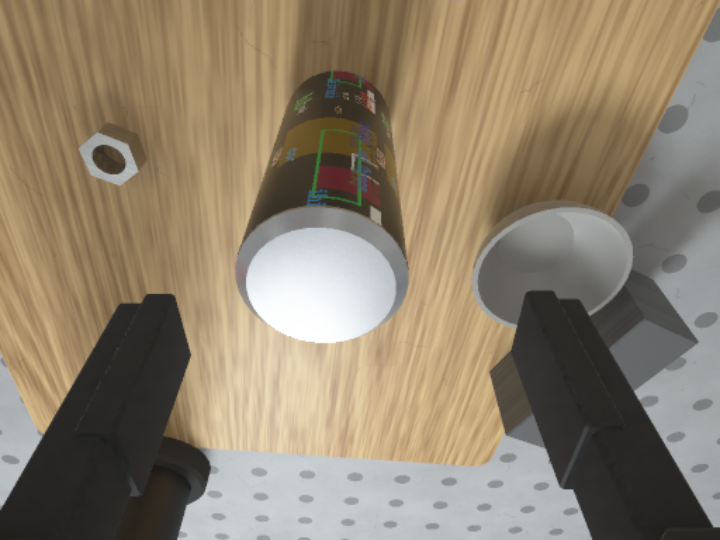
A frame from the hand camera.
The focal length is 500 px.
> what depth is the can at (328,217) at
~0.137 m
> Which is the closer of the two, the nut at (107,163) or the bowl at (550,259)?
the nut
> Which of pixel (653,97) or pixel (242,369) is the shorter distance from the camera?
pixel (653,97)
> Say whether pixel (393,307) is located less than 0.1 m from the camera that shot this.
no
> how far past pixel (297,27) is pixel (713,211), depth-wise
~0.060 m
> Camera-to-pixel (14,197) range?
~0.284 m
